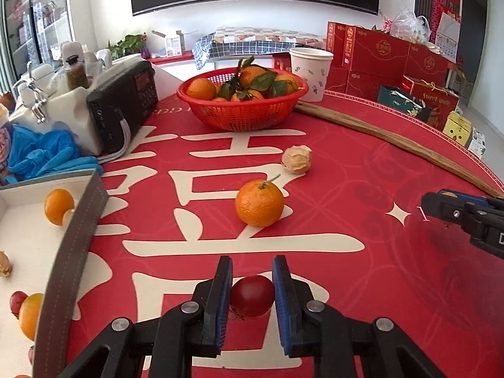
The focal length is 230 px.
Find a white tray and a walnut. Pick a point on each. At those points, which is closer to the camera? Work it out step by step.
White tray: pixel (57, 251), depth ≈ 11.5 cm
Walnut: pixel (295, 158), depth ≈ 20.2 cm
Depths: 11.5 < 20.2
Answer: white tray
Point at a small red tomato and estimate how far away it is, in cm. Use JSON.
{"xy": [251, 297], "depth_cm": 10.3}
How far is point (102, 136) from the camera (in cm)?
22.8
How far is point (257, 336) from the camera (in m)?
0.119
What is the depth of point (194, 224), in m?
0.177
